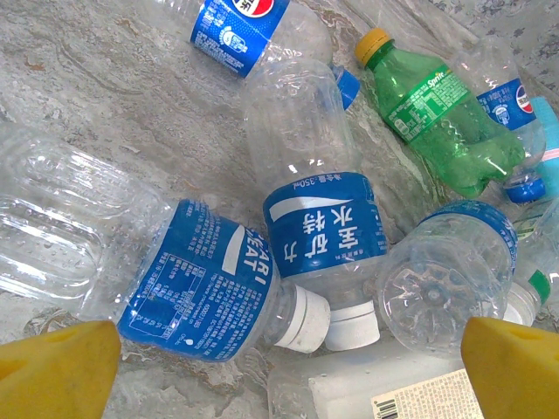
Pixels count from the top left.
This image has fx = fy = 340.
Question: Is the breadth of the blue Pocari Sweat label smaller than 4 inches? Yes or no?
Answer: yes

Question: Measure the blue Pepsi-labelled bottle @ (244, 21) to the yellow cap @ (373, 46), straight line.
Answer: 5.1 inches

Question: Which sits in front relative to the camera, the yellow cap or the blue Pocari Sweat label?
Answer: the blue Pocari Sweat label

